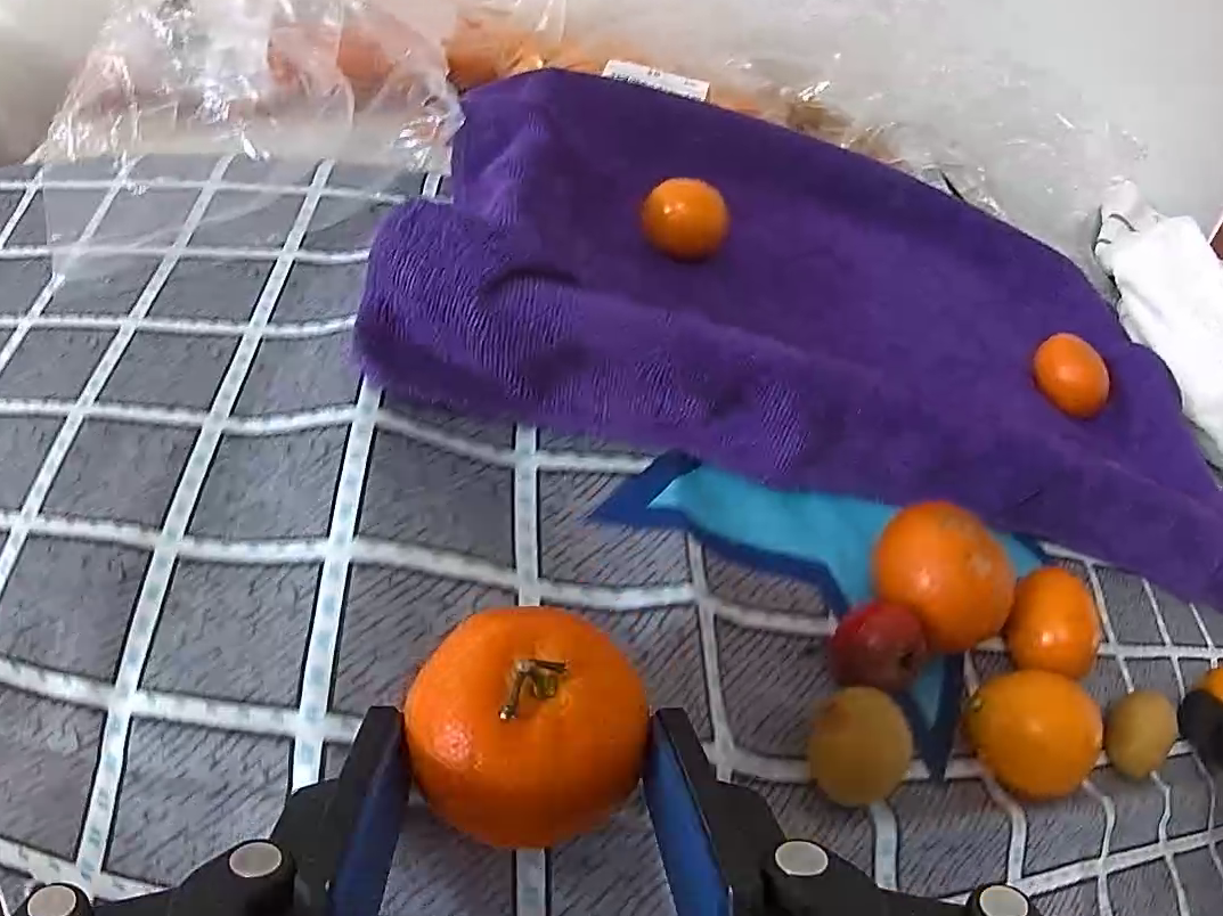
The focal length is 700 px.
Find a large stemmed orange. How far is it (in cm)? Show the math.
Position in the image: (527, 721)
Edge pixels: (406, 727), (647, 727)
Apparent span = 647 - 406 = 241 px
Real span ~ 3.7 cm
Depth = focal length * real span / apparent span = 700 * 3.7 / 241 = 10.7 cm
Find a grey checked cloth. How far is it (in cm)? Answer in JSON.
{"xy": [53, 577], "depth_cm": 13.5}
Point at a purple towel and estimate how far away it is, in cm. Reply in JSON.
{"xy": [856, 341], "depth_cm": 23.6}
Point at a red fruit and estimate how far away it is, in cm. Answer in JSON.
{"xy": [881, 649], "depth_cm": 14.4}
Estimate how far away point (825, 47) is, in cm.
32.4
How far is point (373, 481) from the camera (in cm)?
15.8
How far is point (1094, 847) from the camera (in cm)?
13.4
